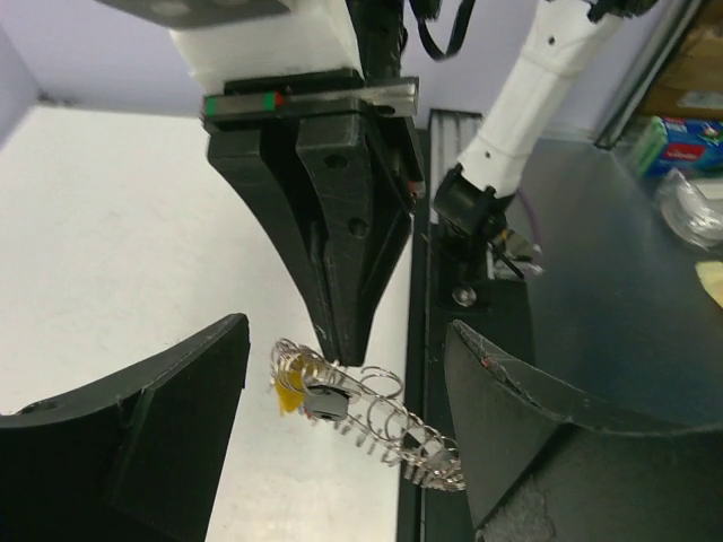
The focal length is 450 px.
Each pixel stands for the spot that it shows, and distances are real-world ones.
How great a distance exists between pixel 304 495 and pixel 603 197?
2.032 feet

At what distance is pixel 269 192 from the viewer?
0.165 meters

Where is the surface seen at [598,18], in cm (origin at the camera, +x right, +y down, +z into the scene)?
(20.2, -21.8, 37.1)

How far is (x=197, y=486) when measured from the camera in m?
0.105

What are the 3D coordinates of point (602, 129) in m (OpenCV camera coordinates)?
(0.415, -0.250, 0.749)

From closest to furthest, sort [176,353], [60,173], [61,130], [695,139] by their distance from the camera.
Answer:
[176,353] < [695,139] < [60,173] < [61,130]

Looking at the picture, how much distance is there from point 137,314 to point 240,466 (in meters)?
0.244

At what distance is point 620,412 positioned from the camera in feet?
0.245

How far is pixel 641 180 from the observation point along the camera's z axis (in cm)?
72.3

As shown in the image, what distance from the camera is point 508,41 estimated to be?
67.9 cm

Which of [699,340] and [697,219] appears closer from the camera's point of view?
[699,340]

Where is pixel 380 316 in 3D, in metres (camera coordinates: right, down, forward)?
(0.028, 0.053, 0.585)

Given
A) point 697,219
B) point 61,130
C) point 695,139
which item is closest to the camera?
point 697,219

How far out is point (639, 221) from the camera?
0.675 meters

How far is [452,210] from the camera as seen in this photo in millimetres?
531

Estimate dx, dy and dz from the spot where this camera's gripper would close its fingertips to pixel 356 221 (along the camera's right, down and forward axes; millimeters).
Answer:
(4, -38, 22)

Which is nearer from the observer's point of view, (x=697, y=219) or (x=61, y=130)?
(x=697, y=219)

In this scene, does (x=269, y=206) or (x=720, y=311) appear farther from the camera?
(x=720, y=311)

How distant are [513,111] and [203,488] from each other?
44.0 centimetres

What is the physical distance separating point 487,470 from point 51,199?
2.583ft

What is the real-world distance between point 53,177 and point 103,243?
0.577 ft

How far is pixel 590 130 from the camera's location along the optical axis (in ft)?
2.534

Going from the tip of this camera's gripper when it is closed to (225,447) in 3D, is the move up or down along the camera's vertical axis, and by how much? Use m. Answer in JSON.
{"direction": "down", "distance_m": 0.032}

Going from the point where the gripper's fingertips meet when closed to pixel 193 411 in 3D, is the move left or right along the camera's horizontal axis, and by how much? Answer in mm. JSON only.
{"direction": "left", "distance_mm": 33}

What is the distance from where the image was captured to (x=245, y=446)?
49.1 cm

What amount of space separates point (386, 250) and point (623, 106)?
2.278ft

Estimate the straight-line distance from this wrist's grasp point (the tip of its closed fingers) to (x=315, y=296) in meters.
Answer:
0.052
